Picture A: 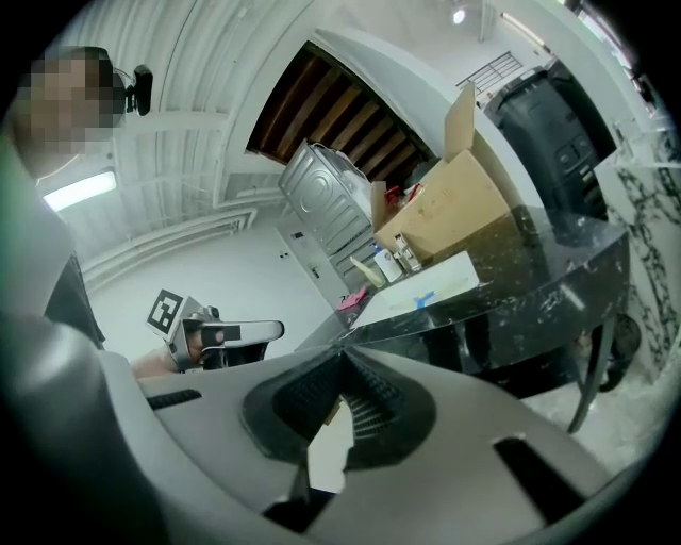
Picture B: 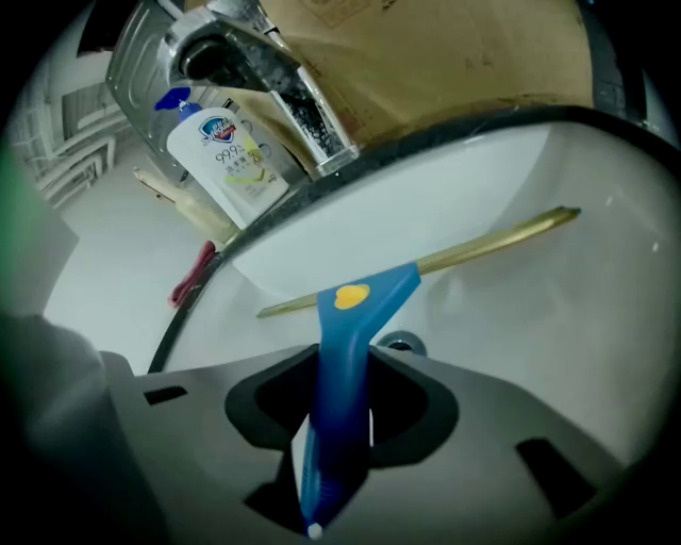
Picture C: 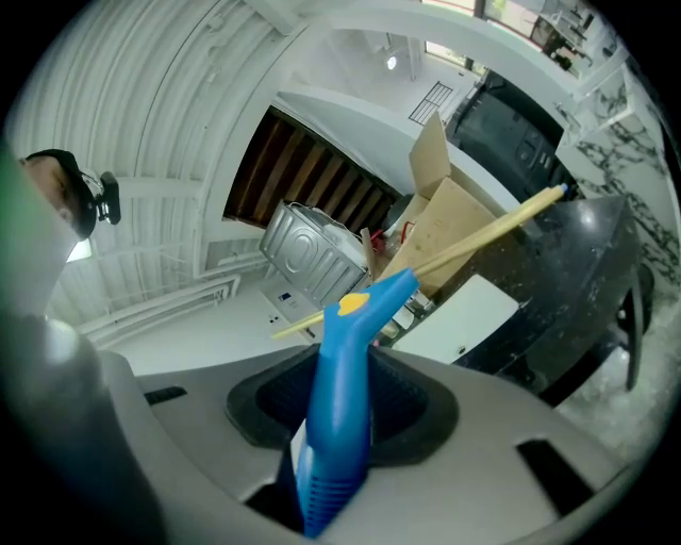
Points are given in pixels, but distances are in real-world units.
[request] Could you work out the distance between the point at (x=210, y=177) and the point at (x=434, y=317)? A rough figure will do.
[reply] 1.8 m
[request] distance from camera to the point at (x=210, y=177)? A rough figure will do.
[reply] 1.0 m
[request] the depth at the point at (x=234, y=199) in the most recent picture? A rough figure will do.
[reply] 1.6 m
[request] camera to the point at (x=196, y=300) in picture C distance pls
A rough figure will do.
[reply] 1.8 m
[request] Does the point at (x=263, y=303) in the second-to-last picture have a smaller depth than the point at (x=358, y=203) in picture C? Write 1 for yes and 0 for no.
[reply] 1
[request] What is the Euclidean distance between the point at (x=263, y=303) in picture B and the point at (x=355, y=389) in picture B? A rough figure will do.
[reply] 0.2 m
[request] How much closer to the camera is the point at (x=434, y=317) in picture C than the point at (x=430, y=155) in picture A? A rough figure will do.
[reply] 1.3 m
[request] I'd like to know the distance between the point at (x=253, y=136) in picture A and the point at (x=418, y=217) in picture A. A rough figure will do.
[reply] 2.0 m
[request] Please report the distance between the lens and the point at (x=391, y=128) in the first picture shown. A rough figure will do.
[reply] 1.5 m
